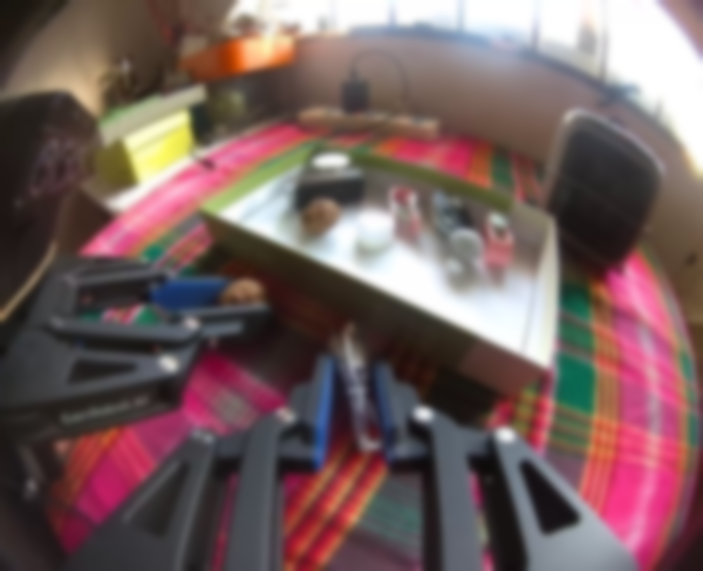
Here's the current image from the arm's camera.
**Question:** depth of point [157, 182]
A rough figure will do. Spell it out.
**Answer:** Thirty-three centimetres

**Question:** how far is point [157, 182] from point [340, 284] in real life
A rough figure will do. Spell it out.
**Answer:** Forty centimetres

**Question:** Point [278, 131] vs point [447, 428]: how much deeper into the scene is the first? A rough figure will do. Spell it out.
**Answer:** Thirty-six centimetres

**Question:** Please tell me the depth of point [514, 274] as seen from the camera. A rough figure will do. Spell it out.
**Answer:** Seventeen centimetres

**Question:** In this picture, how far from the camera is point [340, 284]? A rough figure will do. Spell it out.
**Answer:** Thirteen centimetres

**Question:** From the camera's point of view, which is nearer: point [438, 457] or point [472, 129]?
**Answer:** Point [438, 457]

